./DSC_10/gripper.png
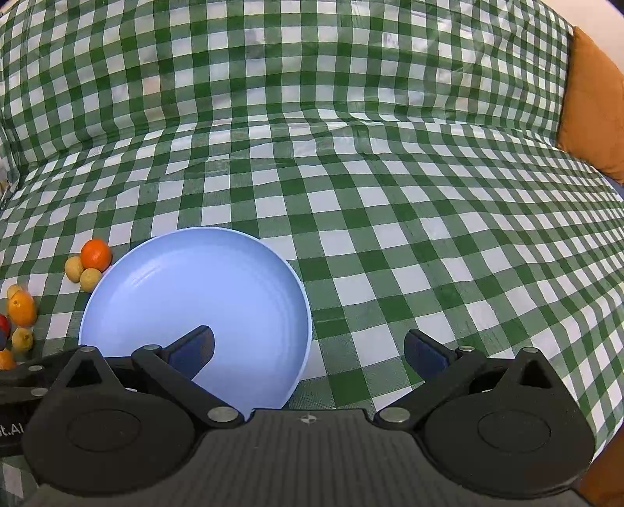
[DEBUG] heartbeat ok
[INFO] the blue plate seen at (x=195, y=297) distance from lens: 10in
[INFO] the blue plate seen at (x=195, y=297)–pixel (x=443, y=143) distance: 19in
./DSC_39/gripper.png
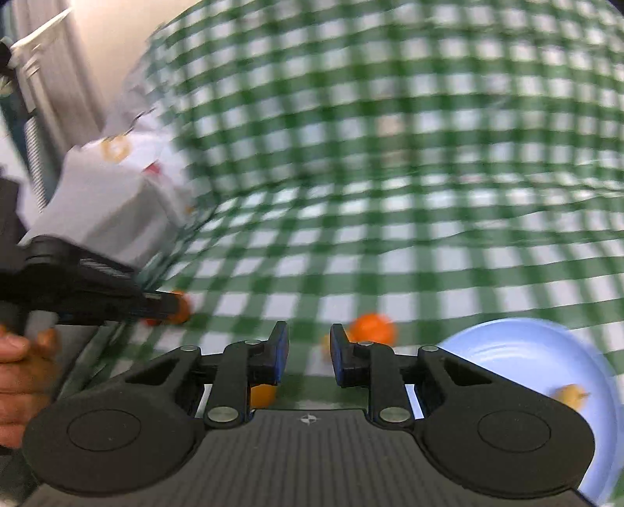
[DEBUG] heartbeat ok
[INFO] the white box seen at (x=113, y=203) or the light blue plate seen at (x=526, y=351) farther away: the white box
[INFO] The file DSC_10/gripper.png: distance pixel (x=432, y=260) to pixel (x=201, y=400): 11in
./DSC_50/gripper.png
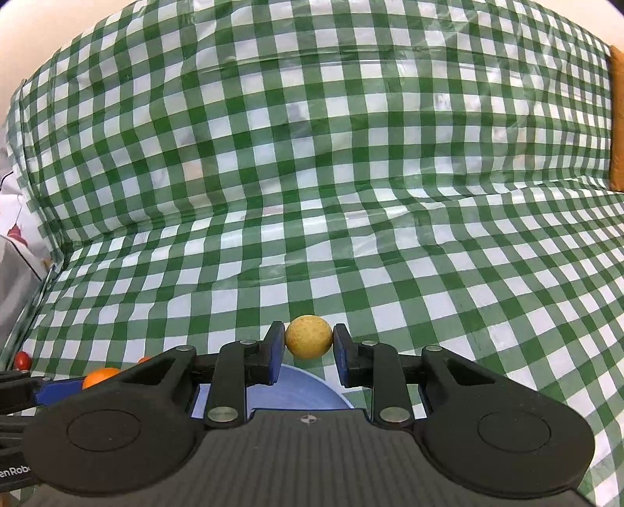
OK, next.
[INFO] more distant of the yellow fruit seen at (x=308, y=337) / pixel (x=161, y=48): pixel (x=161, y=48)
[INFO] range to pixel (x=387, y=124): 17in
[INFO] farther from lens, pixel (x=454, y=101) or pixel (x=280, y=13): pixel (x=454, y=101)
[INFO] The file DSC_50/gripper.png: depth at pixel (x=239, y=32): 13in
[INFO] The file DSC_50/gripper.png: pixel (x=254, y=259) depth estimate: 15in
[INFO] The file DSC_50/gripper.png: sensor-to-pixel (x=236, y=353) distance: 4in
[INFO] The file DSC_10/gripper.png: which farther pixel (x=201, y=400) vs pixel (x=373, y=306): pixel (x=373, y=306)
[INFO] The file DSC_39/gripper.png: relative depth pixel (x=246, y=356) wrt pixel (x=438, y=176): -13in
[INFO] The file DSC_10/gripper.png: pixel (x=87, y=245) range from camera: 10in
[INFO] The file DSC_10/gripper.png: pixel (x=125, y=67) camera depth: 13in
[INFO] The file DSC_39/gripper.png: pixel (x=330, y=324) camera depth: 11in
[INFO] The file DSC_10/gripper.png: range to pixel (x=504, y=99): 20in
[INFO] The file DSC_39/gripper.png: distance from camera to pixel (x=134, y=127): 18in
